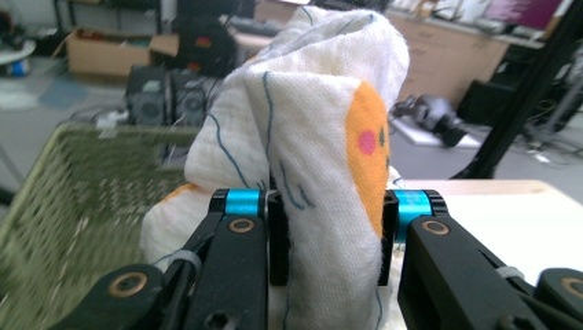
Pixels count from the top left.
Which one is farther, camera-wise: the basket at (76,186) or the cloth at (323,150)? basket
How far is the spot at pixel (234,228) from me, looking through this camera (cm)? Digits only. 7.2
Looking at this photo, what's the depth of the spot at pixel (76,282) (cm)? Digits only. 27.7
